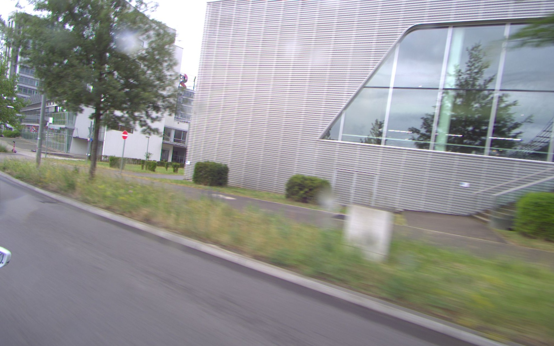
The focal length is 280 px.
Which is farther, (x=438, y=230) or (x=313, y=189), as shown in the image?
(x=313, y=189)

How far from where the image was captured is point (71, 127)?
153ft

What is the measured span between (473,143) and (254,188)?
18.1m

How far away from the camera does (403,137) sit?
52.0ft

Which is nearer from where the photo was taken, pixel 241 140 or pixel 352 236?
pixel 352 236

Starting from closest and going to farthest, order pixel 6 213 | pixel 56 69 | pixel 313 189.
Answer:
pixel 6 213, pixel 56 69, pixel 313 189

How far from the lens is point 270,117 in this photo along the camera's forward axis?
1901 centimetres

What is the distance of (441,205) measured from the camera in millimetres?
15001

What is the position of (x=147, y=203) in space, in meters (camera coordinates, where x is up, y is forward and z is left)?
(-0.64, 8.10, 3.71)

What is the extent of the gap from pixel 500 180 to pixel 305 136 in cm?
1039

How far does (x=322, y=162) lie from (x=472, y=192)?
7.96 meters

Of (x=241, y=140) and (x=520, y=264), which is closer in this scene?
(x=520, y=264)

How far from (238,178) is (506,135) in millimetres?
21103

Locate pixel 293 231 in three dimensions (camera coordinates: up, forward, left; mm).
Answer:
(-1189, 6928, -363)

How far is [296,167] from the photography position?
1820 centimetres

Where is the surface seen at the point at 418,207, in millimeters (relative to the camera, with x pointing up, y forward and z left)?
(-1369, 15402, -7578)

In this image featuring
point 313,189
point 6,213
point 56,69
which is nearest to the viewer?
point 6,213

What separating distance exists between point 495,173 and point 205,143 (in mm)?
17748

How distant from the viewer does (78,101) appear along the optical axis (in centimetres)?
958

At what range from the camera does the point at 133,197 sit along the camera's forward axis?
7666 mm

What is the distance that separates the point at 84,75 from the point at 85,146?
4761 cm

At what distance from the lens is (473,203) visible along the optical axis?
1442cm

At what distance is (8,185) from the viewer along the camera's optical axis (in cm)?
1082
